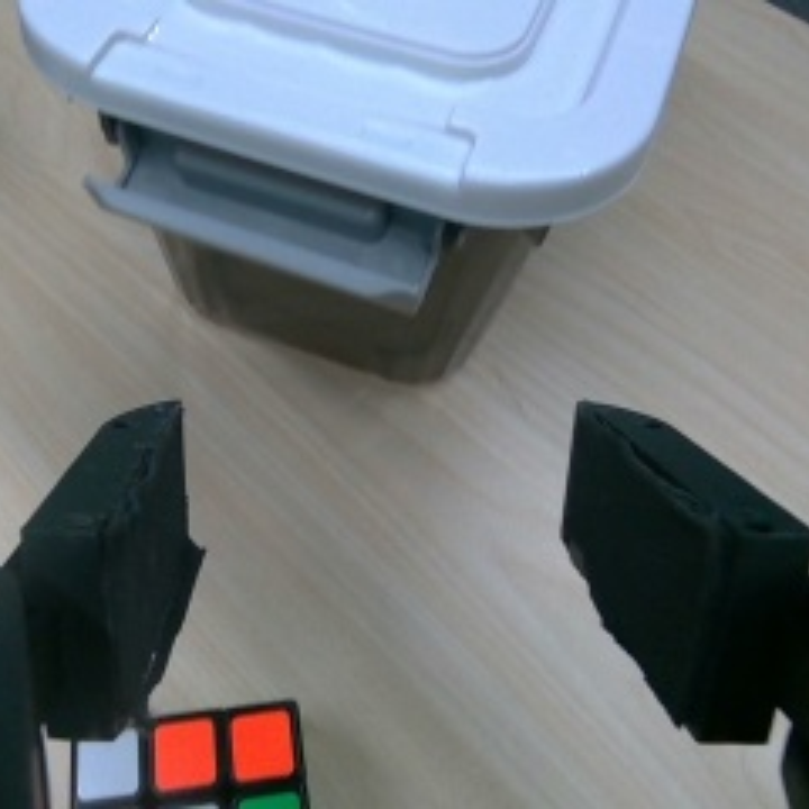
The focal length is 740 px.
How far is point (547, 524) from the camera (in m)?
0.263
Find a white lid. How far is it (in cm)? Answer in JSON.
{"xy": [463, 109], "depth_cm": 16.9}
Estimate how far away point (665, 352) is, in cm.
29.9
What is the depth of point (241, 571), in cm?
25.3
